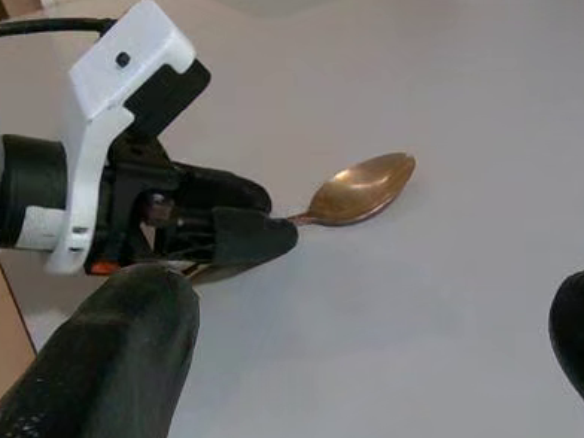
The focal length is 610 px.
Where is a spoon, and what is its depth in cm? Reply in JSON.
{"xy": [359, 192], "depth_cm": 32.0}
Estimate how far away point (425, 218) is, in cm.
31.4
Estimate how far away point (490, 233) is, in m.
0.297
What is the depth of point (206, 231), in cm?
26.3
